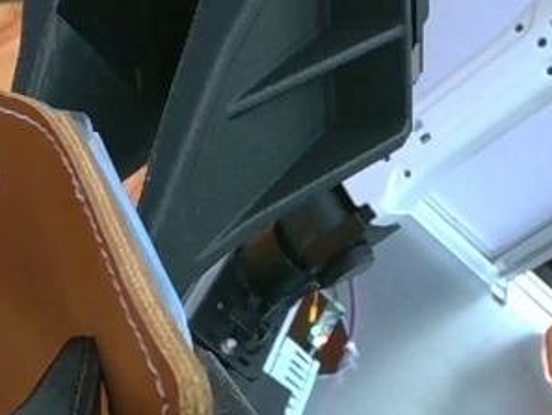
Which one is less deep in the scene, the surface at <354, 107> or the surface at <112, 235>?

I'd say the surface at <112, 235>.

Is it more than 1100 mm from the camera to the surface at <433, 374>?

No.

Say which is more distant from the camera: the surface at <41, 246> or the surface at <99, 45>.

The surface at <99, 45> lies farther out.

